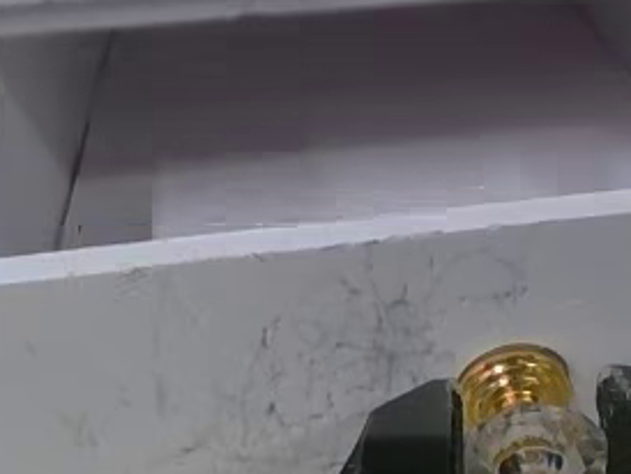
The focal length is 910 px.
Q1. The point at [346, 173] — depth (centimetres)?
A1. About 19.1 centimeters

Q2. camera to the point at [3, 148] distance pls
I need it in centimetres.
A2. About 14.8 centimeters

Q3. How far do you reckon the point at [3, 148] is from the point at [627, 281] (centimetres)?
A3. About 9.8 centimeters

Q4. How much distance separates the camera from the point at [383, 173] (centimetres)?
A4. About 19.0 centimeters

